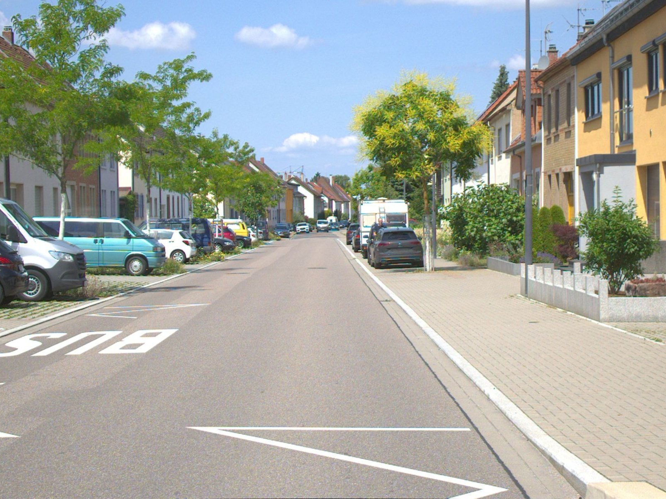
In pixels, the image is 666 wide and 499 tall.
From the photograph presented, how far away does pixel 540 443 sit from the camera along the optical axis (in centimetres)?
1014

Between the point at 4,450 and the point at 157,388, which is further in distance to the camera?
the point at 157,388

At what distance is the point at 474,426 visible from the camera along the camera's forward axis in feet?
36.1

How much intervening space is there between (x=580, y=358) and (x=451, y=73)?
2880 cm

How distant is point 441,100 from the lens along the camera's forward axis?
43268 millimetres

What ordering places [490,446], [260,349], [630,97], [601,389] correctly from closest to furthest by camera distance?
[490,446] → [601,389] → [260,349] → [630,97]

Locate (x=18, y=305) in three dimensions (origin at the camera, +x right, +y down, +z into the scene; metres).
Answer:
(-6.18, 1.09, 28.00)

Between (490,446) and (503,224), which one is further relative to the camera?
(503,224)

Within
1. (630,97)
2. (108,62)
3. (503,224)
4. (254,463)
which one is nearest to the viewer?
(254,463)

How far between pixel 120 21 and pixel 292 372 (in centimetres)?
1953

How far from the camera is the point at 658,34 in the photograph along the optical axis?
3472 cm

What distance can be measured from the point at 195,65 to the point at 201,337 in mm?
30393

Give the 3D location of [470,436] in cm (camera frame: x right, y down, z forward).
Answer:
(102, 137, 1057)

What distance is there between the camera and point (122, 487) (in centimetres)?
836

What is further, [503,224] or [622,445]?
[503,224]

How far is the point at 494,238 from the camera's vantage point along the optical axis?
181ft

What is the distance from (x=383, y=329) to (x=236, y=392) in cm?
817

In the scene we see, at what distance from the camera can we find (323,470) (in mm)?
9196

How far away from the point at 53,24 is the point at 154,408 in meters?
22.2

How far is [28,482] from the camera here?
8579mm

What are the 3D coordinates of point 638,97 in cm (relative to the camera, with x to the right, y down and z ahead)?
(823, -409, 3852)

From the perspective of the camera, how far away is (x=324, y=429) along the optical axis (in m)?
10.9

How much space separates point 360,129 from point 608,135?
7595mm
